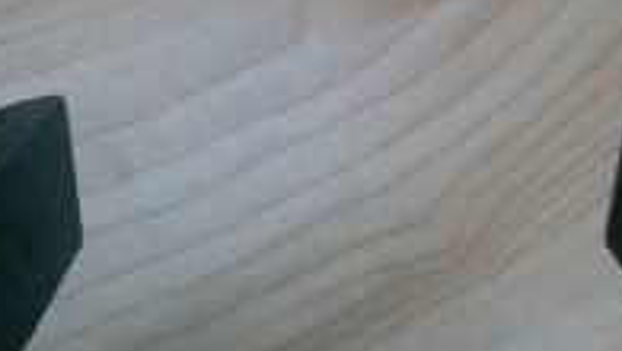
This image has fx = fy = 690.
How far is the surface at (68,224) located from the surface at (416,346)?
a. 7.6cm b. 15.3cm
a
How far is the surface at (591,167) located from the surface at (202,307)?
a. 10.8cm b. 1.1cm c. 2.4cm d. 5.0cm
a
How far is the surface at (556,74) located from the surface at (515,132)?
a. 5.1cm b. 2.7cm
b
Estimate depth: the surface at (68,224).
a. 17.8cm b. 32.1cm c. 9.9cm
c
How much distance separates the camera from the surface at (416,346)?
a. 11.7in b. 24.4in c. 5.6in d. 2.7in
c
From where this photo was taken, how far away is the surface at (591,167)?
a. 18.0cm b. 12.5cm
a
